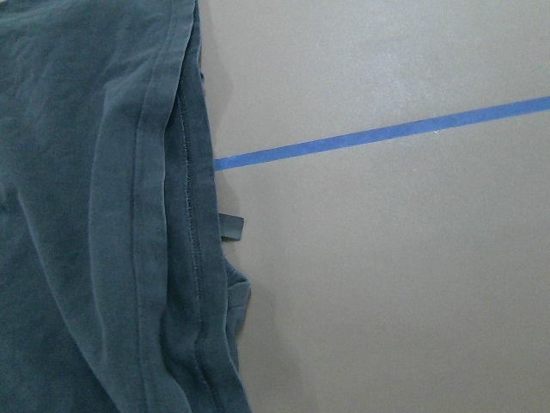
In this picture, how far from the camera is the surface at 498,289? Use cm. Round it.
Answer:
24
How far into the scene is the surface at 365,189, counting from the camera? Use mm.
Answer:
274
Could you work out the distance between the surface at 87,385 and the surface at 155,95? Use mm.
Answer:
212
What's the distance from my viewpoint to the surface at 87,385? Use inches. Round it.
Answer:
10
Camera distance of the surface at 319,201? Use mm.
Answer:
278
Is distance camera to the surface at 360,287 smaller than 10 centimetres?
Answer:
no
